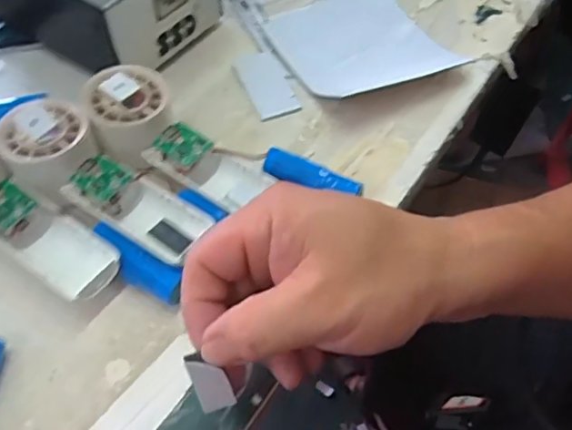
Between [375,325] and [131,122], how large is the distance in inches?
9.44

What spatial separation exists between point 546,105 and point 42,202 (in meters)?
1.46

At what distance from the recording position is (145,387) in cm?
32.6

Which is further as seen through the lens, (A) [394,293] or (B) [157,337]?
(B) [157,337]

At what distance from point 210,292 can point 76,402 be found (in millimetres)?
129

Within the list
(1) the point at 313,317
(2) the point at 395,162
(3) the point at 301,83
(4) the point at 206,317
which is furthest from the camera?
(3) the point at 301,83

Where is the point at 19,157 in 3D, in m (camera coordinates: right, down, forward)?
(-0.166, -0.036, 0.365)

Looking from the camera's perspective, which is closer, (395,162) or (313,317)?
(313,317)

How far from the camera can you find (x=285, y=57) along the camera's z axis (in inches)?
19.38

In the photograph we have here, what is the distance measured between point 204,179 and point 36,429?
17.9cm

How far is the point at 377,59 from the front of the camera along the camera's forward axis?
47.5 centimetres

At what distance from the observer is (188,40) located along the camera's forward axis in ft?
1.62

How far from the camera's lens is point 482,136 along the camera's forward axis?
2.264 feet

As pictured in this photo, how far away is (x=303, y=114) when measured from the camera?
0.46 m

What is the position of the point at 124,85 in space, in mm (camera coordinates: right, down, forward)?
(-110, -89, 395)

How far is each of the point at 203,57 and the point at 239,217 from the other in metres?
0.29

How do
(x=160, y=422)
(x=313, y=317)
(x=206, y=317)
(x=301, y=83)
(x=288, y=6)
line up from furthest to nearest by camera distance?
(x=288, y=6) → (x=301, y=83) → (x=160, y=422) → (x=206, y=317) → (x=313, y=317)

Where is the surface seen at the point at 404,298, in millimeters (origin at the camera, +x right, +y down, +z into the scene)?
(48, 34, 228)

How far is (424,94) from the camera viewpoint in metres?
0.47

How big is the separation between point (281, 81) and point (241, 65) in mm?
42

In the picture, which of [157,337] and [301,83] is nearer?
[157,337]

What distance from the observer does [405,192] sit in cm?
40.2

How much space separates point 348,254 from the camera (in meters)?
0.23
